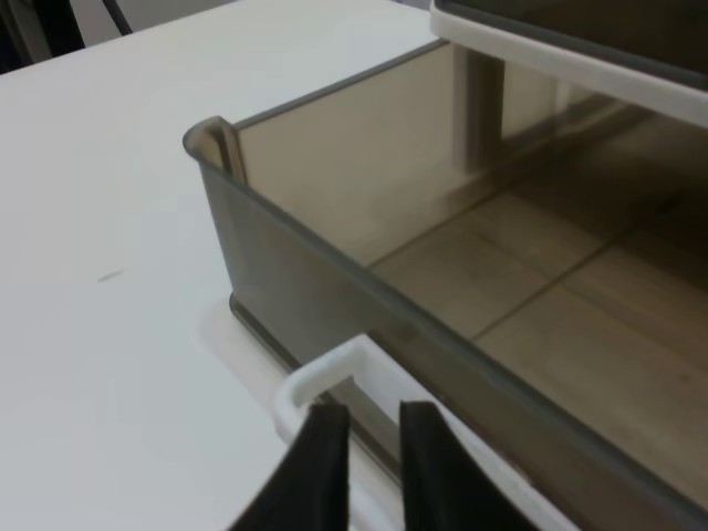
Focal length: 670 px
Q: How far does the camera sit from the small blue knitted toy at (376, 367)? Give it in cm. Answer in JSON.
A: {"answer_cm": null}
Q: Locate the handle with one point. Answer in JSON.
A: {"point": [333, 371]}
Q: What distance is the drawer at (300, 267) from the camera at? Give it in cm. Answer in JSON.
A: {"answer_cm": 21.1}
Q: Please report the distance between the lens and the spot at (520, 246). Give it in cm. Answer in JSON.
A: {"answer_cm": 32.0}
